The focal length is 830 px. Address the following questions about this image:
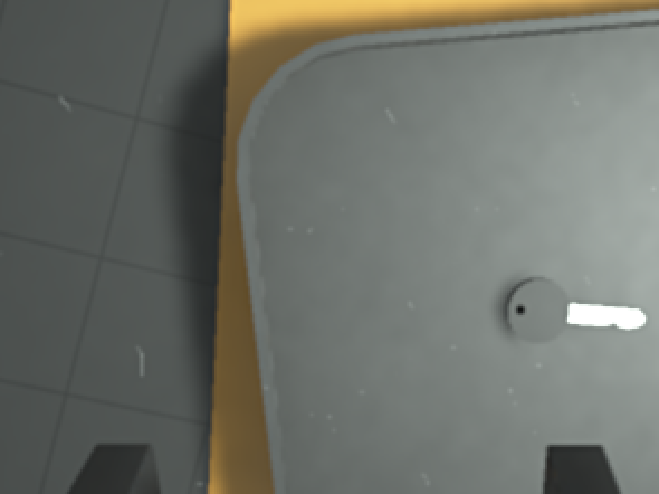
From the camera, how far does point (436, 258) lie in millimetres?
337

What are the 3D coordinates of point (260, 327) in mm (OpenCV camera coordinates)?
(-25, 30, 317)

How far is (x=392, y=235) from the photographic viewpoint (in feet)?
1.099

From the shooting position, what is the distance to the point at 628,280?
13.46 inches

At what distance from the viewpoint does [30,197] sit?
33.2 cm

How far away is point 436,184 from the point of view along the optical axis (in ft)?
1.092

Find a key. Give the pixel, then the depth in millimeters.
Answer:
[557,311], 339 millimeters

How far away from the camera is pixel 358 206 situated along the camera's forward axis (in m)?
0.333

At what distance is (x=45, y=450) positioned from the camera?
34.6cm

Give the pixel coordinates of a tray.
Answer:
(602, 206)

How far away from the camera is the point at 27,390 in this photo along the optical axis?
343mm
